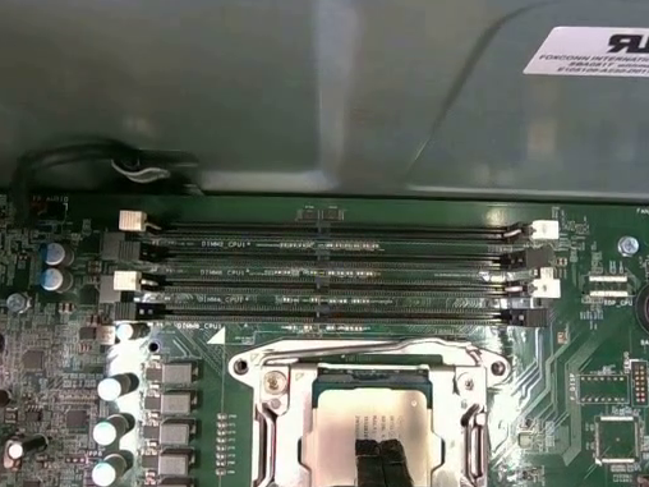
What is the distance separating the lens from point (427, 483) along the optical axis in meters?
0.170

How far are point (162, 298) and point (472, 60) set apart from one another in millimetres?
136

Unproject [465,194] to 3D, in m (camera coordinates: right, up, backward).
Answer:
(0.053, 0.018, -0.190)

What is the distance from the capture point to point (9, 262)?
7.44 inches

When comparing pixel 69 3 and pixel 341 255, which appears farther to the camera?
pixel 341 255

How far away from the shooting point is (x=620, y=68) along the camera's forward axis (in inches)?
3.65

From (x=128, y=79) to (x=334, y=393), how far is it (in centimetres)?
11.7

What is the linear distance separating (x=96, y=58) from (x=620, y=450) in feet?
0.682

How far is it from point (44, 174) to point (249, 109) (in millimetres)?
93

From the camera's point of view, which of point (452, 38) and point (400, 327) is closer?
point (452, 38)

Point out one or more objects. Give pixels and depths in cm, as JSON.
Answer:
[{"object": "cpu cover", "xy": [271, 439], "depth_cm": 17.6}]

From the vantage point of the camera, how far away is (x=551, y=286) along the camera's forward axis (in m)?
0.170

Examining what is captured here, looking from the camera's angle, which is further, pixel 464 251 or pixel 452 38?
pixel 464 251

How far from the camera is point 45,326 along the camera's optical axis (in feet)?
0.610

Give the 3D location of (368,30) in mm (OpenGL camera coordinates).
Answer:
(8, 37, -88)

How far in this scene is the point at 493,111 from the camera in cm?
11.6

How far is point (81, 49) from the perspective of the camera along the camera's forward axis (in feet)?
0.330

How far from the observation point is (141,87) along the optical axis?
116 mm
